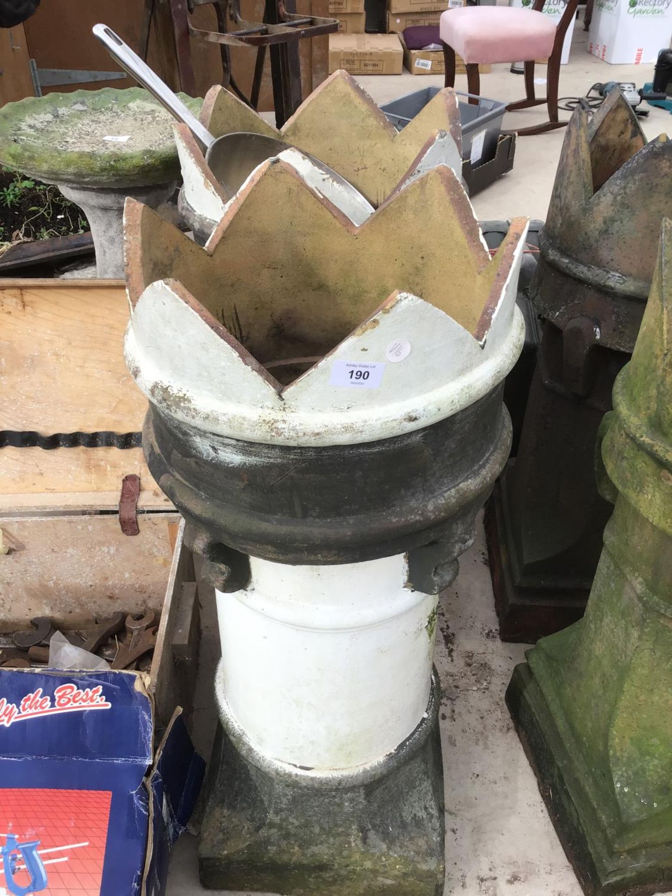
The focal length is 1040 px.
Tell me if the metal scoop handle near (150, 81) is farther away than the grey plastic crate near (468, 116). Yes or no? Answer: No.
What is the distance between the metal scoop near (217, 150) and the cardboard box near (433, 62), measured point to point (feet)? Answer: approx 9.0 feet
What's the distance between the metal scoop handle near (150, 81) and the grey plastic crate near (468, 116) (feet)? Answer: It comes to 4.8 feet.
